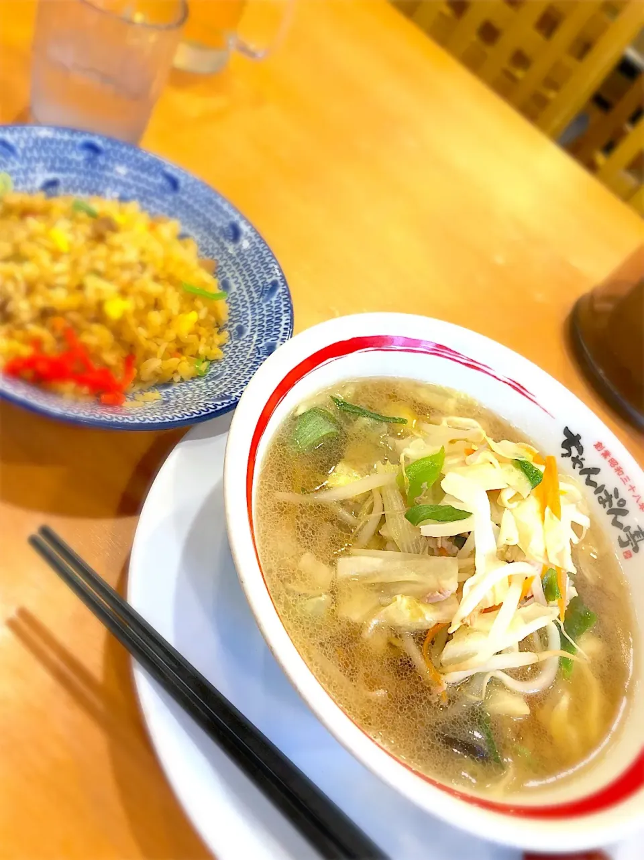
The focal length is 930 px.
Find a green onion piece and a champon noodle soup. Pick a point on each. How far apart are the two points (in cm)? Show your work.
Green onion piece: pixel (574, 629), depth: about 39.9 cm
Champon noodle soup: pixel (443, 585), depth: about 37.1 cm
Difference in the image plane: about 6.4 cm
Depth difference = 39.9 - 37.1 = 2.8 cm
Total distance = sqrt(difference in the image plane^2 + depth difference^2) = sqrt(6.4^2 + 2.8^2) = 7.0 cm
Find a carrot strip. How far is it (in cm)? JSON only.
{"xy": [428, 659], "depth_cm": 37.0}
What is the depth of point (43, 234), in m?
0.428
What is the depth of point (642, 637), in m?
0.401
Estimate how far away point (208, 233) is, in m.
0.482
